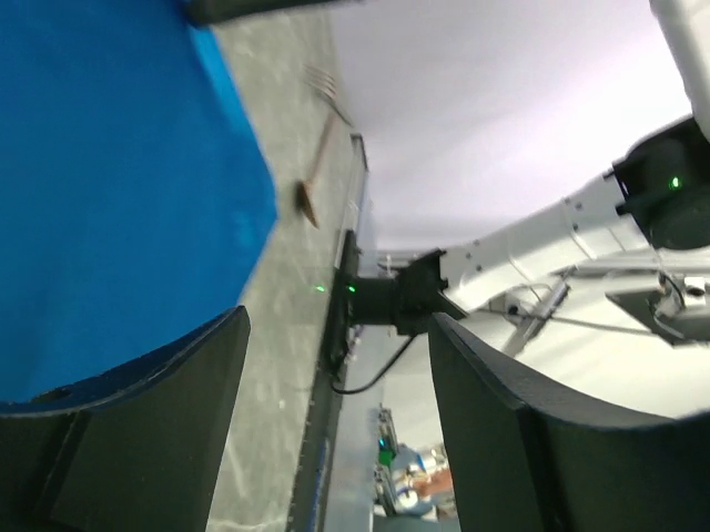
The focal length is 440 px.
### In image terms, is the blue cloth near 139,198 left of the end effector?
Yes

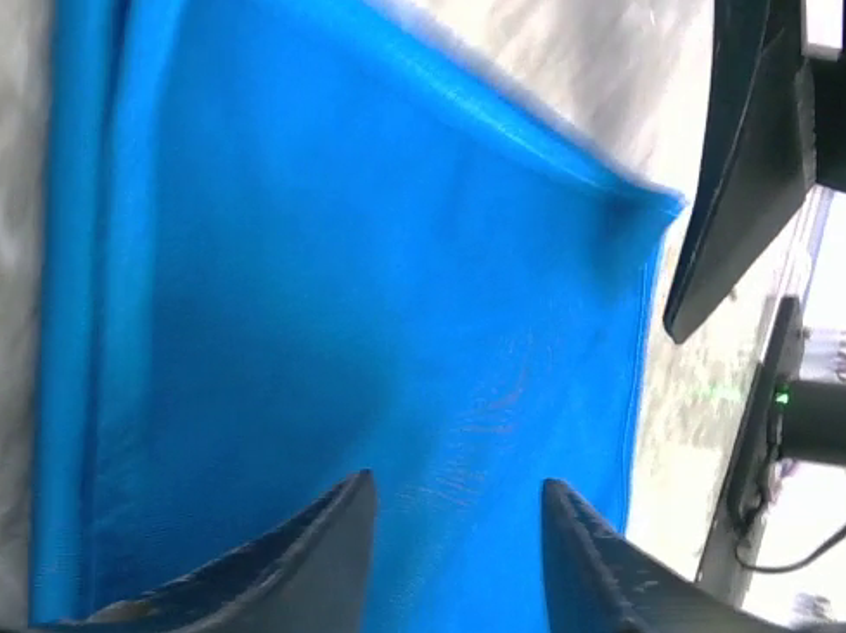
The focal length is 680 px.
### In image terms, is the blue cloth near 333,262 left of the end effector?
Yes

